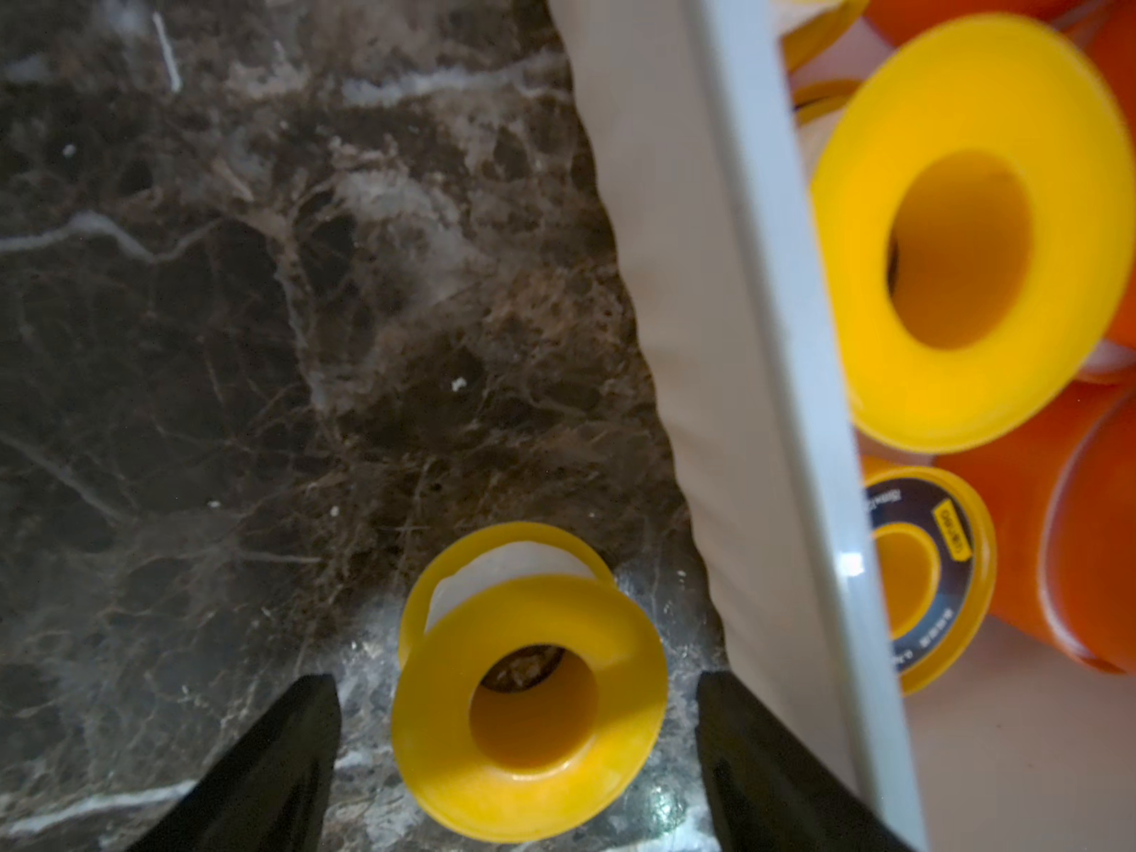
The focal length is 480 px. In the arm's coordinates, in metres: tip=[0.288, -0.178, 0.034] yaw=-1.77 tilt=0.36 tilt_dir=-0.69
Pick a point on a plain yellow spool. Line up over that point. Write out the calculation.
Plain yellow spool: pixel (512, 765)
Where the gripper would land: (497, 624)
Gap right in the image ≈ 0.000 m
Gap up in the image ≈ -0.016 m
Image right, in the arm's axes = (cos(yaw), sin(yaw)) = (cos(-1.77), sin(-1.77)) = (-0.198, -0.980)
Image up, in the arm's axes = (-sin(yaw), cos(yaw)) = (0.980, -0.198)
Move = gap right × image right + gap up × image up = 0.000 × (-0.198, -0.980) + (-0.016) × (0.980, -0.198) = (-0.016, 0.003) m
Goal = tip + move = (0.288, -0.178) + (-0.016, 0.003) = (0.272, -0.175) m
Distance to move = √((-0.016)² + 0.003²) = 0.016 m
Lined up already (within 0.02 m)? 0.016 < 0.02, so yes
